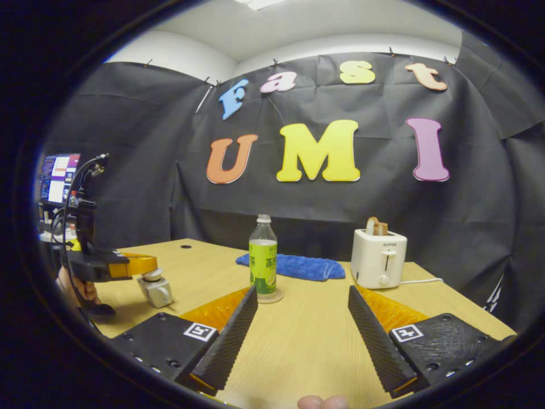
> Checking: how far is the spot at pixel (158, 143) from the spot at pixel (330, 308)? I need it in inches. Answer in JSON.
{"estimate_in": 51.6}
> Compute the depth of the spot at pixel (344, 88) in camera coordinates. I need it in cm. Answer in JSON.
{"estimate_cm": 65.3}
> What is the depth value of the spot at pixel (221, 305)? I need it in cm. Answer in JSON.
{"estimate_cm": 10.6}
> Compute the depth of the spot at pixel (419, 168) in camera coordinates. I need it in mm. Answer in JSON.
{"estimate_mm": 448}
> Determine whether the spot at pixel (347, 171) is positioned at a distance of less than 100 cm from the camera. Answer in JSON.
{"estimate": true}
